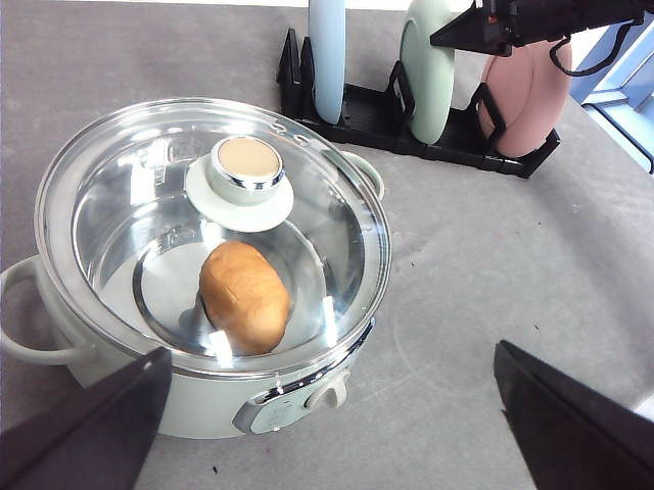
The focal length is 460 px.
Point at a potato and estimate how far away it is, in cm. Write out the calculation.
Location: (243, 293)
Endpoints: (209, 256), (279, 340)
Size in the image = √((279 - 209)² + (340 - 256)²) = 109 px
Real size ≈ 8.2 cm
Depth = focal length × real size / size in the image = 460 × 8.2 / 109 = 34.6 cm
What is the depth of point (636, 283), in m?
0.677
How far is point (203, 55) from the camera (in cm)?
66.9
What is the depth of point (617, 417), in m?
0.086
